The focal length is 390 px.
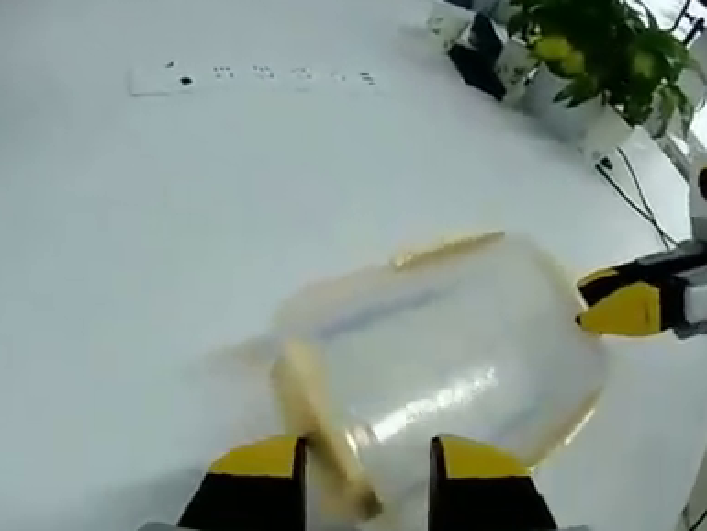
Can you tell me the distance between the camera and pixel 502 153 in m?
0.437

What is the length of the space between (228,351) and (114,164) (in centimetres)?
15.5

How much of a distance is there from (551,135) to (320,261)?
1.731ft

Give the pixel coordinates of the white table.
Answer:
(28, 228)

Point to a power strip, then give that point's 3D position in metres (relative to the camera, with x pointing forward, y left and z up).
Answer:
(252, 78), at (0.337, 0.099, 0.180)

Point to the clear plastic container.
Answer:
[441, 357]

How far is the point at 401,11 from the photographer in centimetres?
66.4

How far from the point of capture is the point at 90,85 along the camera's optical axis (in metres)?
0.257

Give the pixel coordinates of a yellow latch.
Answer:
(325, 427)

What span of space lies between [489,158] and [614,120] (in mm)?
279

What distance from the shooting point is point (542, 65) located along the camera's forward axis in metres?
0.549

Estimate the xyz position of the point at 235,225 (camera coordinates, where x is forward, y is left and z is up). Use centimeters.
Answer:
(23.7, 7.4, 2.5)

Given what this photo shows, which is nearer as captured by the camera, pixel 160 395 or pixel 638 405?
pixel 160 395

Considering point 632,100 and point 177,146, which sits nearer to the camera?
point 177,146

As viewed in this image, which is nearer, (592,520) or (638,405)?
(592,520)

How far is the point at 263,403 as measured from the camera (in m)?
0.184

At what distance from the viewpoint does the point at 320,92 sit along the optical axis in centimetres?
36.2

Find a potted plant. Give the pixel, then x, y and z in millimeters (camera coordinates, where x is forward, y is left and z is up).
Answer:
[597, 30], at (401, -348, 340)

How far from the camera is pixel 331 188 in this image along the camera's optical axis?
0.943 feet

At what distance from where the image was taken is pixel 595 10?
1.264 ft

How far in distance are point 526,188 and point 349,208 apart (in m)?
0.245

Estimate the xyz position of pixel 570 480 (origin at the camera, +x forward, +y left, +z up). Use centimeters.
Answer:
(21.6, -15.4, -15.6)
